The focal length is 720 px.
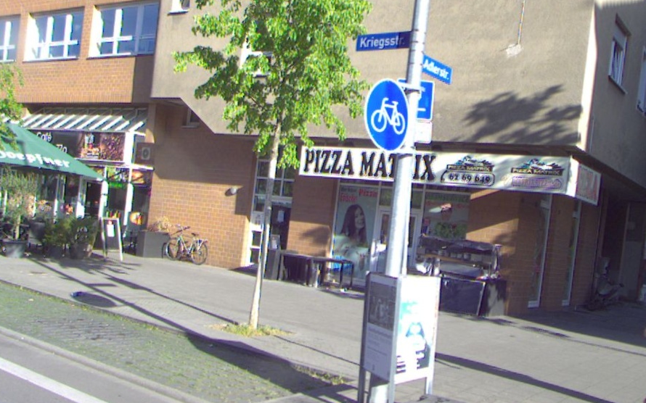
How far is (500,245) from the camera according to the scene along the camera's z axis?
1688 centimetres

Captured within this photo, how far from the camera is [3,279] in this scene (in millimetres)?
14061

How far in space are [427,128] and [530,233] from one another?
10.2m

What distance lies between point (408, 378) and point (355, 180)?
11902 mm

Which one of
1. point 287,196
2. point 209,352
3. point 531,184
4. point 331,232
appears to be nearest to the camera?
point 209,352

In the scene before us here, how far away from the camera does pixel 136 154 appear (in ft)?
81.5

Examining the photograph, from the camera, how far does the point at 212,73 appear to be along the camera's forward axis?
33.6ft

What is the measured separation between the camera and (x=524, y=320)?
653 inches

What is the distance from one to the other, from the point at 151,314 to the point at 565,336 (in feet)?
27.0

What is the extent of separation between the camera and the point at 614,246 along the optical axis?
2604 centimetres

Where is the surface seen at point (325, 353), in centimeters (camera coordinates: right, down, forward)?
(4, 194, 936)

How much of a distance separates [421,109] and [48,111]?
76.5 ft

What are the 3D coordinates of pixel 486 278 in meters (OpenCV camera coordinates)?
(3.73, 1.71, 16.20)

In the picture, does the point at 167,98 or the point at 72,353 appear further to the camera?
the point at 167,98

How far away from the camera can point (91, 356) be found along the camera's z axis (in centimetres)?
821

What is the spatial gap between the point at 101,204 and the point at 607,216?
18.3 metres

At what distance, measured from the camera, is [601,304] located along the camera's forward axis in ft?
70.5

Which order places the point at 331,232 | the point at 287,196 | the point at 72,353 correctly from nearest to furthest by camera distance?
the point at 72,353, the point at 331,232, the point at 287,196

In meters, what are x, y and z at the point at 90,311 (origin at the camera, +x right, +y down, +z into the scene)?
(-3.75, 1.72, 11.49)

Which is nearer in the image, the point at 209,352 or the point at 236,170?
the point at 209,352

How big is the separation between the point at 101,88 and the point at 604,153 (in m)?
16.4

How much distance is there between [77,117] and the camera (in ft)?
85.4

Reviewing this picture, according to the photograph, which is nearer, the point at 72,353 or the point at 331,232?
the point at 72,353
